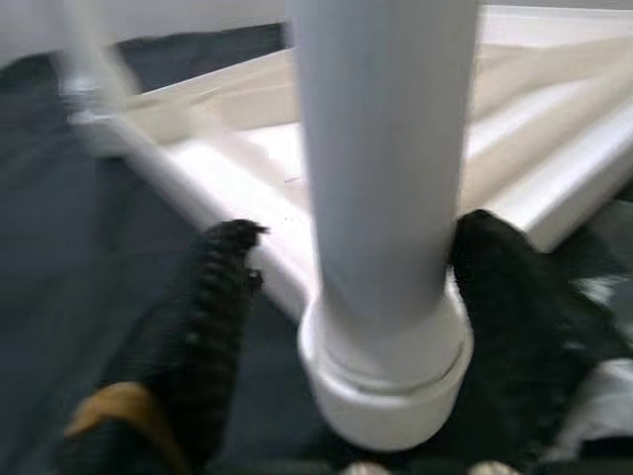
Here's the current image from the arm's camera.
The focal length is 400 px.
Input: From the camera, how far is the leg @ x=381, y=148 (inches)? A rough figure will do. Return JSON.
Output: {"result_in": 3}
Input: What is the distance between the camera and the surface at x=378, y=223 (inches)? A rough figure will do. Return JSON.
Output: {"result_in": 3}
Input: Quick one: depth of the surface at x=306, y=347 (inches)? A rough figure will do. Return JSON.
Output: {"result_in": 4}
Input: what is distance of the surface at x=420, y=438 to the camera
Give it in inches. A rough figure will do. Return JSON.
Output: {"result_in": 4}
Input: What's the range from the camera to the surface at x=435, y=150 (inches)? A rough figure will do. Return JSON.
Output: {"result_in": 3}
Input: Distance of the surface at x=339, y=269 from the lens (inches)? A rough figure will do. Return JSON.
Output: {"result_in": 3}
